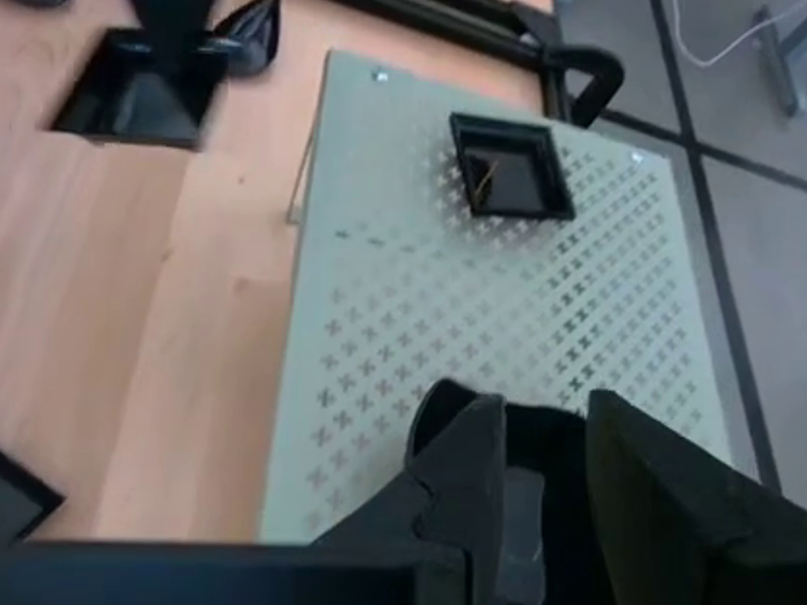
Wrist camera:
<question>Say whether the square glossy black mini plate at <504, 149> is less than 12 centimeters from the pincer tips. Reply YES or NO.</question>
<answer>NO</answer>
